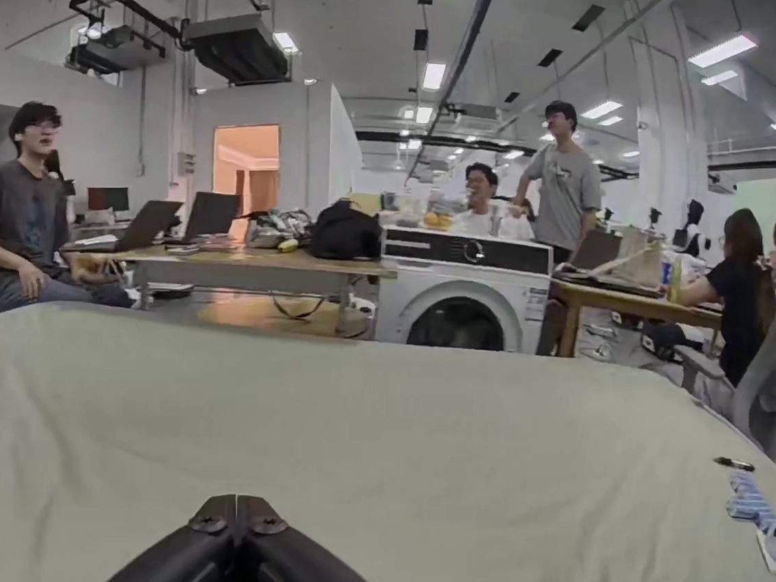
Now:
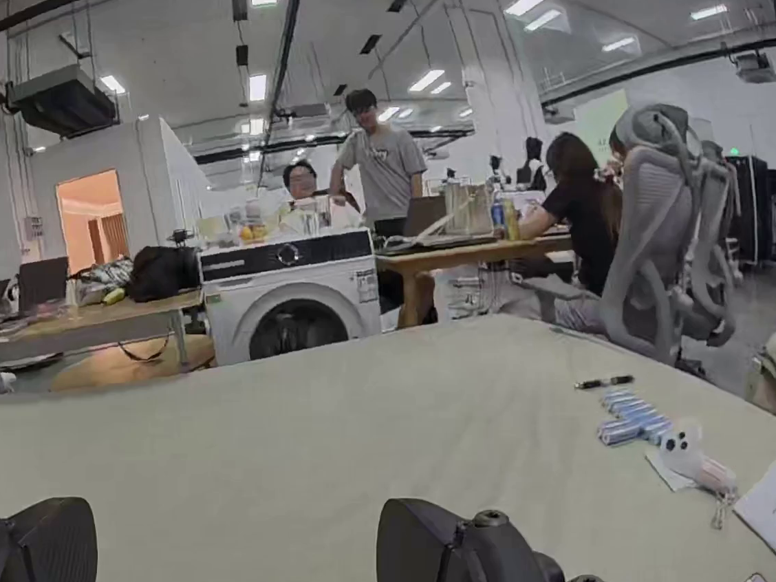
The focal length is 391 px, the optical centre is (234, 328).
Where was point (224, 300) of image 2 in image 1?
[399, 278]
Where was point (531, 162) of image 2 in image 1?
[690, 226]
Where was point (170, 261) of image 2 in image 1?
[358, 225]
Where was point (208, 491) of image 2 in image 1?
[409, 462]
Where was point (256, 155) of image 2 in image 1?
[416, 144]
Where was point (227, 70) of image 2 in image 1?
[403, 51]
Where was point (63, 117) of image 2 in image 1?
[236, 63]
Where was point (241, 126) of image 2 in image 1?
[404, 111]
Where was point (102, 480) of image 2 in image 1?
[292, 424]
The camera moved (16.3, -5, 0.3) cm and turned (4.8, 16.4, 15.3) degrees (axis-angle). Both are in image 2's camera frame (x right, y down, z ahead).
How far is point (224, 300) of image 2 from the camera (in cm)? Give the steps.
In image 1: (399, 278)
Lens distortion: too large to triangulate
Estimated depth ≈ 126.1 cm
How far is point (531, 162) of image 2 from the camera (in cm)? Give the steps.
In image 1: (690, 226)
Lens distortion: too large to triangulate
Estimated depth ≈ 291.6 cm
